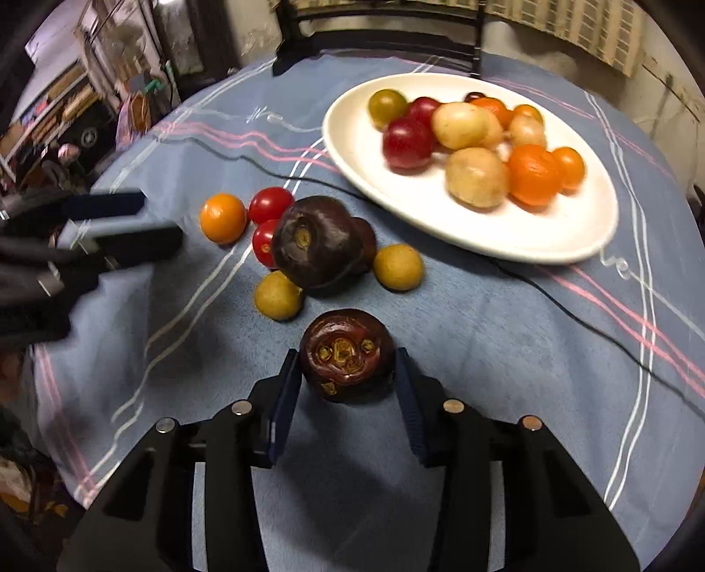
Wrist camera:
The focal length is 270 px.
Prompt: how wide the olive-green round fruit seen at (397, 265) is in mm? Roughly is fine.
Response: It's about 27 mm across.

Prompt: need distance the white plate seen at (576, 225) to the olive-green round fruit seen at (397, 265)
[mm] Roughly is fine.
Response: 147 mm or so.

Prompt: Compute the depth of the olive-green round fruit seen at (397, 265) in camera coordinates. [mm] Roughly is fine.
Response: Maybe 137 mm.

